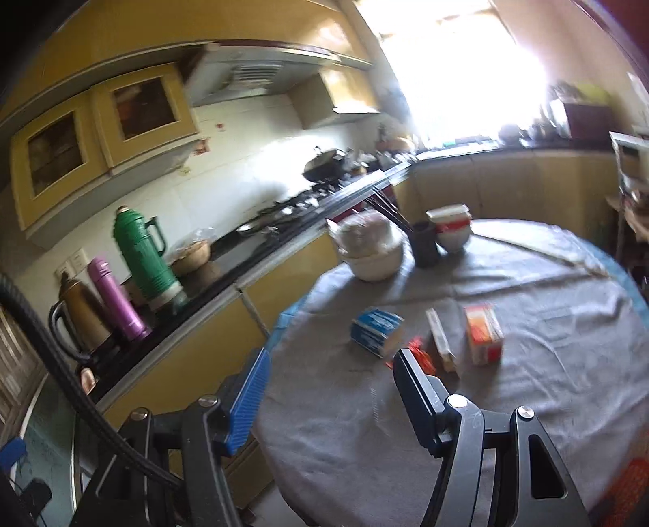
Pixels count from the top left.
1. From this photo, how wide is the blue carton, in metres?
0.095 metres
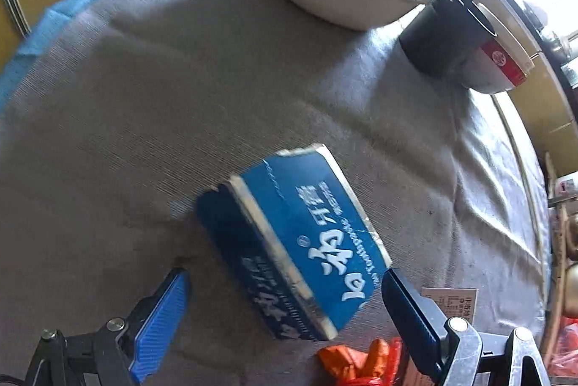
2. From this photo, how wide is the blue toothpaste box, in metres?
0.073 metres
